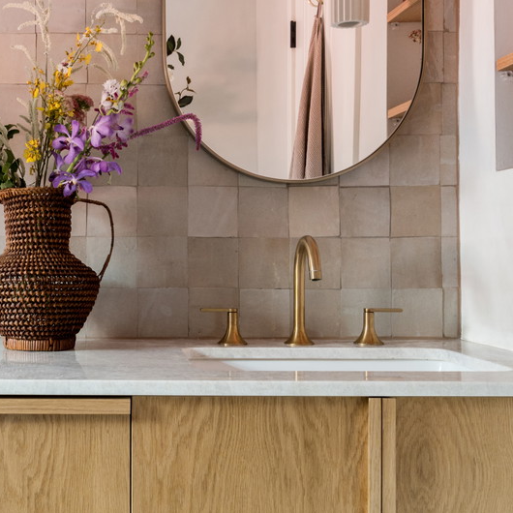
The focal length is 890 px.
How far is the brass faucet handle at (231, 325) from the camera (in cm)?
195.7
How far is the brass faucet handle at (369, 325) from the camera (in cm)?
196.3
